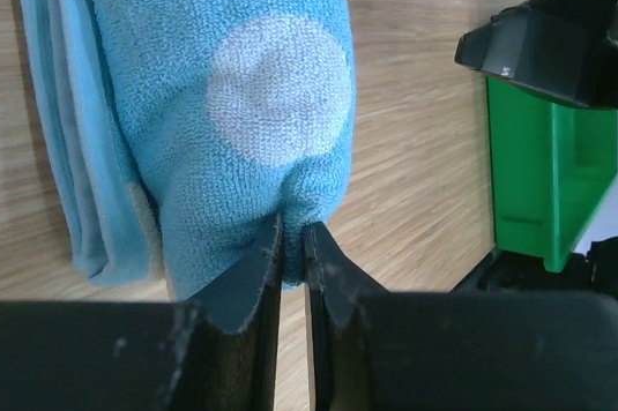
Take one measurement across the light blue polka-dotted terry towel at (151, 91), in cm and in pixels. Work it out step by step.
True span: about 10.0 cm
Opposite edges: (37, 99), (353, 77)
Apparent span = sqrt((353 - 37)^2 + (99 - 77)^2) = 317 px
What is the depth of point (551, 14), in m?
0.211
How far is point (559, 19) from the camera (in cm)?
21.2
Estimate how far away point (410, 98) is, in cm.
32.8
